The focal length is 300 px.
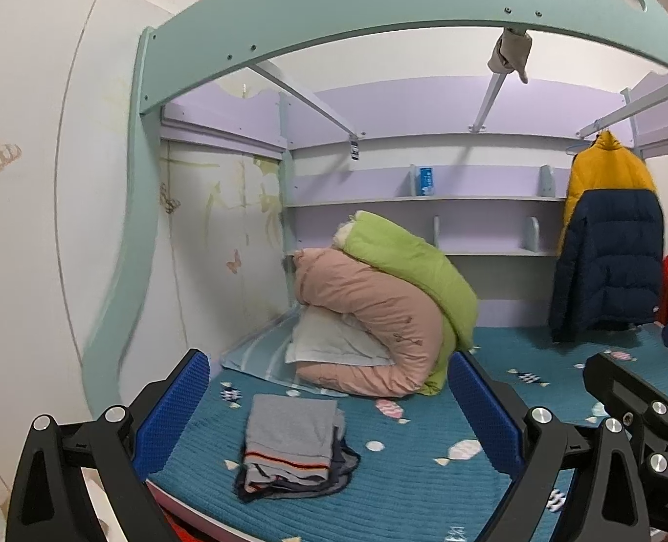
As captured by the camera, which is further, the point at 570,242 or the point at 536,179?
the point at 536,179

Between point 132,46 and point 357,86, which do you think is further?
point 357,86

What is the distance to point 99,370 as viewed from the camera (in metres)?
0.541

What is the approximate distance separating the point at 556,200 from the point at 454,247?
0.521m

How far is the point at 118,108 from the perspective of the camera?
1.862 ft

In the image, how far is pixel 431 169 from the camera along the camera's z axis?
3.987 feet

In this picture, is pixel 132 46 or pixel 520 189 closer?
pixel 132 46

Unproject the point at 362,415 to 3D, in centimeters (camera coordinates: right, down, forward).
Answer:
(8.5, 42.3, 80.3)

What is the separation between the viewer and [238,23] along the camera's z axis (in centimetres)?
46.8

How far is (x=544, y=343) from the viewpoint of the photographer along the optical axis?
3.401 feet

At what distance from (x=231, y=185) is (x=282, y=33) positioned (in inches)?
28.58

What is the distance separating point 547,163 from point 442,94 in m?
0.594

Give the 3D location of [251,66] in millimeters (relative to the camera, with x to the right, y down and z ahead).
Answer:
(-180, -450, 528)

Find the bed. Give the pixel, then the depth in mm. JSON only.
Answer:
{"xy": [402, 510], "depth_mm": 455}

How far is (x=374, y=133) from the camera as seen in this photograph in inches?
51.89

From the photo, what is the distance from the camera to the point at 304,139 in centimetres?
140.0

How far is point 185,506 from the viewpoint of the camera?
1.452 feet

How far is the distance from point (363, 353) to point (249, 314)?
551 millimetres
